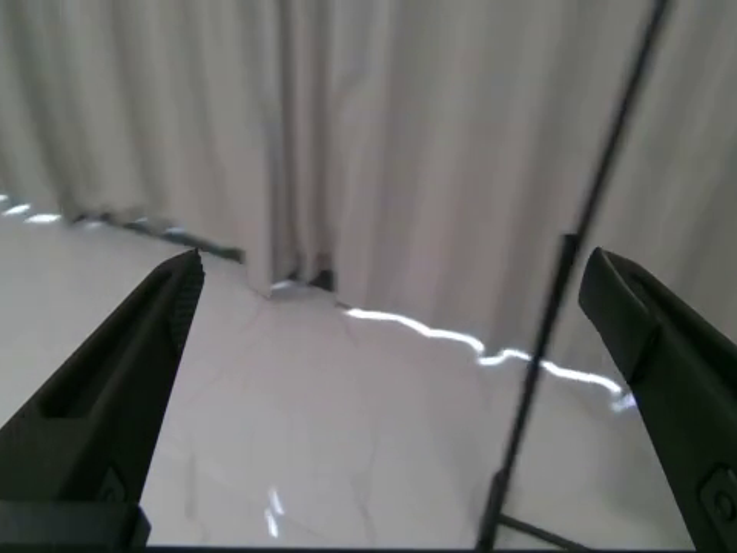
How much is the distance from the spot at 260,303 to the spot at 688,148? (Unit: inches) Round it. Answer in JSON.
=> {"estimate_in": 55}
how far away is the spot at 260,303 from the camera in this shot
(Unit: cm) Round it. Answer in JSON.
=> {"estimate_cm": 183}
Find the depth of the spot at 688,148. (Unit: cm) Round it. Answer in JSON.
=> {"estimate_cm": 123}
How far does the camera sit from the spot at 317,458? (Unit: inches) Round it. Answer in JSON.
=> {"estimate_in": 49}
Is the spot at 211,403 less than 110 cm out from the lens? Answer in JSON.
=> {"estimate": false}
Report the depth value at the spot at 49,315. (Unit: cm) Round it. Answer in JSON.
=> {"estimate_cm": 167}
